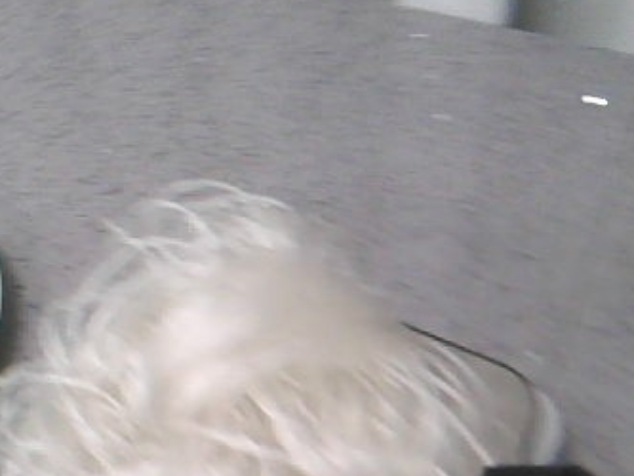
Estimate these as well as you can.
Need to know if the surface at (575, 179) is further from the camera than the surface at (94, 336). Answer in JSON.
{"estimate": true}
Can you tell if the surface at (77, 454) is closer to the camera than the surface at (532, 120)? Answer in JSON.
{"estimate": true}
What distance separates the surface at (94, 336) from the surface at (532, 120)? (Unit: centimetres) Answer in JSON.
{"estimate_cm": 29.8}
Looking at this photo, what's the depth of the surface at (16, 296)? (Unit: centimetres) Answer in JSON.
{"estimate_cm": 42.6}
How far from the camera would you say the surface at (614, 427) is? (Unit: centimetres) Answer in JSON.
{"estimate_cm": 38.8}
